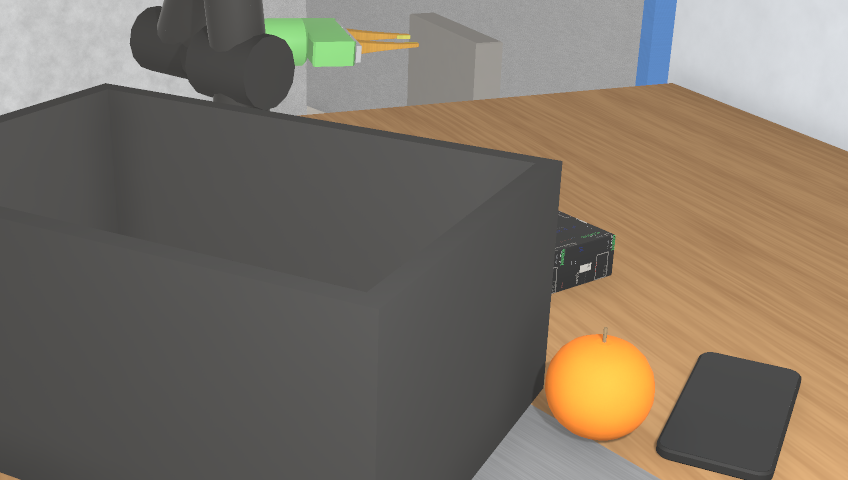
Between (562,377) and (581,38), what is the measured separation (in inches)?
117.54

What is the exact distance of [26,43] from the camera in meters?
4.199

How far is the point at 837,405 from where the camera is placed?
792 millimetres

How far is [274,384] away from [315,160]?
0.276 metres

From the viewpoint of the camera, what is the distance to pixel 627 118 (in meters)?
1.479

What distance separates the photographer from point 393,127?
4.601ft

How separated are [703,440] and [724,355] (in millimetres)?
128

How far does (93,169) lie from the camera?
870 millimetres

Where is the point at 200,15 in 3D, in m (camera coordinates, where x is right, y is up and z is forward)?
(-0.222, 0.223, 1.113)

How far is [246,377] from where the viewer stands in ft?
1.862

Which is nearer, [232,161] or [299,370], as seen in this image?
[299,370]

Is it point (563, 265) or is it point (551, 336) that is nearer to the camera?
point (551, 336)

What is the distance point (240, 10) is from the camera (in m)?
1.022

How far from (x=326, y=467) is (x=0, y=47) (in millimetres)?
3969

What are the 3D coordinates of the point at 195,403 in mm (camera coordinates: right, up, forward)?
(-120, -86, 589)

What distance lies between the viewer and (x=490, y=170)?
0.746m

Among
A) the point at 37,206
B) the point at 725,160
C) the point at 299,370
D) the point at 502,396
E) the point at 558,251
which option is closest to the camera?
the point at 299,370
